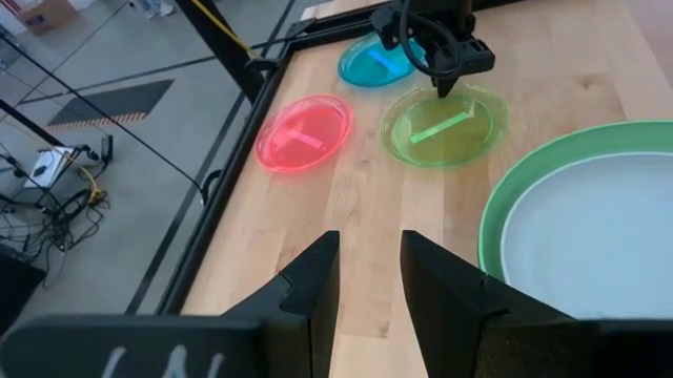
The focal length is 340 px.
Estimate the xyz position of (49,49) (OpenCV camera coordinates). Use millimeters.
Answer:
(-4376, -2163, 5091)

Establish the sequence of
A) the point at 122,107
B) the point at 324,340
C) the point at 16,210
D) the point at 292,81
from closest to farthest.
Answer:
the point at 324,340 < the point at 292,81 < the point at 16,210 < the point at 122,107

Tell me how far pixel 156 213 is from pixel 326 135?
6.884 feet

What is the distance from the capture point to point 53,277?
2.208 meters

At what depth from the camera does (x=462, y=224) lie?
14.36 inches

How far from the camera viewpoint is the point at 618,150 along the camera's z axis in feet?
1.013

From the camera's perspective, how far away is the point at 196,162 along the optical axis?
243.7 cm

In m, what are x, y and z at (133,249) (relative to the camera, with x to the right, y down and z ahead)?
(-1.289, 0.355, 2.110)

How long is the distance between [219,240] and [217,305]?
95 mm

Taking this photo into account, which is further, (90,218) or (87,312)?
(90,218)

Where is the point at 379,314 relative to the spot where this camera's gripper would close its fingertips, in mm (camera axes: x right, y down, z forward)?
(29, 102, 228)

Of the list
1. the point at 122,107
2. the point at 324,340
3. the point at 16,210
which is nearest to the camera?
the point at 324,340

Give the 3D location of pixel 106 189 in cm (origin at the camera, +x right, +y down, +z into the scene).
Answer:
(-181.5, -2.5, 263.2)

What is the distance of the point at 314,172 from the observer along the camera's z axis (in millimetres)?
489

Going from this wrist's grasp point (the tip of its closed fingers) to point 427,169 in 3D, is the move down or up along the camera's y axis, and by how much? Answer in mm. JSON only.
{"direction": "up", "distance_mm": 48}

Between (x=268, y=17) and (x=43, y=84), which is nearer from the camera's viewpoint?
(x=268, y=17)

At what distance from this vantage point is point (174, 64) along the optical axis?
3.677 metres

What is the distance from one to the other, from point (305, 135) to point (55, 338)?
0.520 meters

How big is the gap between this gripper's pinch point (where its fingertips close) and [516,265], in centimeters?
22.7

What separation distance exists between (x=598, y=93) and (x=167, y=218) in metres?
2.279

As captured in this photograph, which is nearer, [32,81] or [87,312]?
[87,312]

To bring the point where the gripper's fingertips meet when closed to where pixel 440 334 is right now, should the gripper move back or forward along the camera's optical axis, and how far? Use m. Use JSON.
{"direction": "back", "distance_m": 0.033}

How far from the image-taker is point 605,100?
39.5cm

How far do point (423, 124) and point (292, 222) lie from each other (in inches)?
8.80

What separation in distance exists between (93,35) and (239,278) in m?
6.661

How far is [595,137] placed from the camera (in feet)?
1.041

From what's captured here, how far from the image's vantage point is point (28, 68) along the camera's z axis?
16.007 feet
